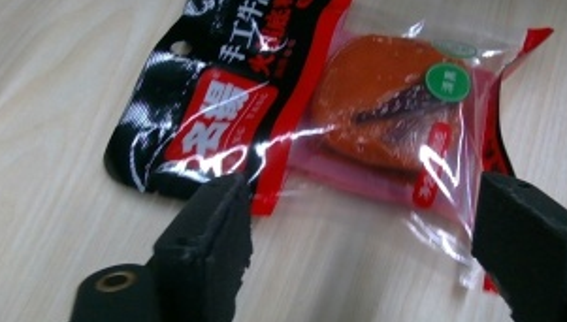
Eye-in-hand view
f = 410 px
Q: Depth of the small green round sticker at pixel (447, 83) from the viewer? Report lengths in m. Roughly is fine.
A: ~0.15 m
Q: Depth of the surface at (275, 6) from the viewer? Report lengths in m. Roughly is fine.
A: ~0.18 m
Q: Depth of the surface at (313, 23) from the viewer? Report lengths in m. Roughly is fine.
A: ~0.17 m
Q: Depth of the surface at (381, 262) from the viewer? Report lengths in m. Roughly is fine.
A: ~0.15 m
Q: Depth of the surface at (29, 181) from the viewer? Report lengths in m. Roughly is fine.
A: ~0.16 m
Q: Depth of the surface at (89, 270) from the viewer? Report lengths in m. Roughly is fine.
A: ~0.15 m
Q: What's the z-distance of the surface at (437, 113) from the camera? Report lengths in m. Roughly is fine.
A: ~0.15 m
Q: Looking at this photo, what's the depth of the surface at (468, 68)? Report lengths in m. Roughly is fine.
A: ~0.16 m
